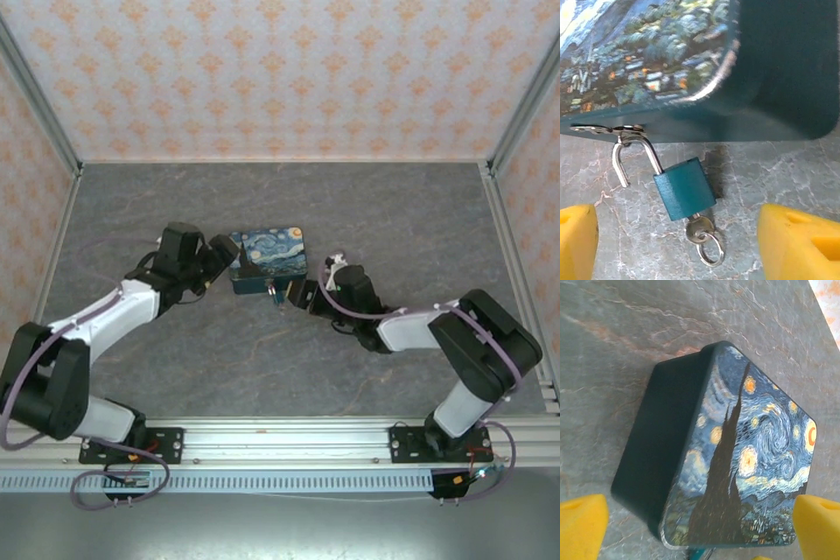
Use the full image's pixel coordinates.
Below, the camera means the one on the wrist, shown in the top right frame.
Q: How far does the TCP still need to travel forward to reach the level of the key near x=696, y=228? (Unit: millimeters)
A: The key near x=696, y=228: 44 mm.
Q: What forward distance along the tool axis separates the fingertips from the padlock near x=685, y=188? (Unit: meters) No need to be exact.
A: 0.04 m more.
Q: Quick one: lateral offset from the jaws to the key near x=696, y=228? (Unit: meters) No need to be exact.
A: Around 0.01 m to the right.
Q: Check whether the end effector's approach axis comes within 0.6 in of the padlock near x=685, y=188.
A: no
